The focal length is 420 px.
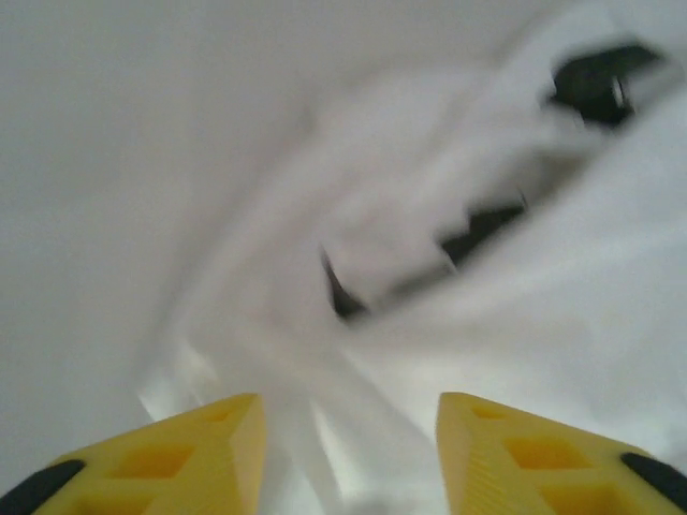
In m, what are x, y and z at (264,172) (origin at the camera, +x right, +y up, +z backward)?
(-0.034, 0.036, -0.181)

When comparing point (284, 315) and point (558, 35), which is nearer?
point (284, 315)

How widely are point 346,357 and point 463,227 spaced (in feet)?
0.266

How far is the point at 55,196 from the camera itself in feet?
0.535

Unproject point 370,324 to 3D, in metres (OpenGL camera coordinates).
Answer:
(0.012, -0.030, -0.187)

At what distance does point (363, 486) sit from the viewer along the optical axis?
0.184 m

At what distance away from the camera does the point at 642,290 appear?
0.221 metres

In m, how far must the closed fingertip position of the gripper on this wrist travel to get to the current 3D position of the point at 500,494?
0.040

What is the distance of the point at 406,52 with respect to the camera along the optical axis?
0.648 feet

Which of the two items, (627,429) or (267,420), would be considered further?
(627,429)

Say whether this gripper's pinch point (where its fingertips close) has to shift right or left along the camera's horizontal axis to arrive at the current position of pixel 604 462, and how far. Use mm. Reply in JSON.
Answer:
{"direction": "right", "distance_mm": 37}

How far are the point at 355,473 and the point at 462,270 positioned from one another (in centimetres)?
10.2

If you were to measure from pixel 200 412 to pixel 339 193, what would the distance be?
12.4 centimetres

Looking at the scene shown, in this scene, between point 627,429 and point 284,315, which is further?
point 627,429

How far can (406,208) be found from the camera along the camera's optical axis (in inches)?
7.62

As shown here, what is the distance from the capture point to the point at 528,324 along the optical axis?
0.204 meters

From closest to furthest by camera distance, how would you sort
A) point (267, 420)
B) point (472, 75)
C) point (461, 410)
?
1. point (461, 410)
2. point (267, 420)
3. point (472, 75)

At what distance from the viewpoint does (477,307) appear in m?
0.198

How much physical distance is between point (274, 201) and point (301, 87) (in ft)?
0.172

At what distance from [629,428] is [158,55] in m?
0.287

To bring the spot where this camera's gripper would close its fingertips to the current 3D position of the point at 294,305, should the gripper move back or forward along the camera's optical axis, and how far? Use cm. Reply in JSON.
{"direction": "forward", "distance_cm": 8.7}

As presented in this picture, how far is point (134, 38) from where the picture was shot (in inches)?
6.78

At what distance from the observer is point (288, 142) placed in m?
0.183

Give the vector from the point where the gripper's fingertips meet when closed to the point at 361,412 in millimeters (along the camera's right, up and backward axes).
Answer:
(6, -33, -91)

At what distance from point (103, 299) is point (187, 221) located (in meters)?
0.044

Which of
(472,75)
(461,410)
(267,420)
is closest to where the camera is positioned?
(461,410)

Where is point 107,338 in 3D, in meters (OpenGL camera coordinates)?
(-0.093, -0.032, -0.165)
